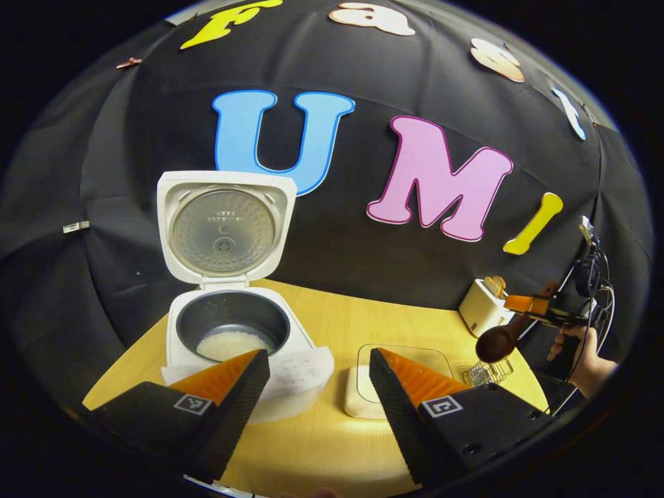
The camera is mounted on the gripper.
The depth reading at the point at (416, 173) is 18.0 in.
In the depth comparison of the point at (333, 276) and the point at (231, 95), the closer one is the point at (231, 95).
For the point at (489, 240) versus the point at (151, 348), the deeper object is the point at (489, 240).
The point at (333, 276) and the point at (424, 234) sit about 11.8 in from each other.
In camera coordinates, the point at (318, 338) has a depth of 20.7 in.
